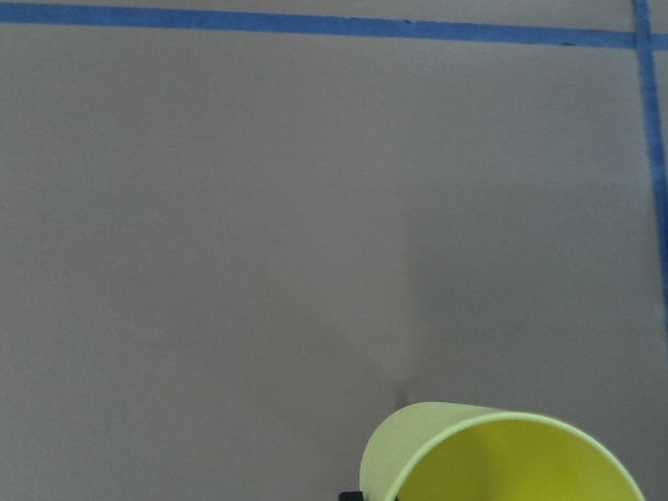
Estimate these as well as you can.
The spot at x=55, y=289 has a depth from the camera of 21.8 centimetres.
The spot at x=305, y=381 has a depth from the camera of 23.0 centimetres.
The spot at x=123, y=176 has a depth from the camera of 22.7 centimetres.
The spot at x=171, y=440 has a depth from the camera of 21.8 centimetres.
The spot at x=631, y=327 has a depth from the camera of 25.9 centimetres.
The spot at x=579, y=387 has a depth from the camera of 25.1 centimetres.
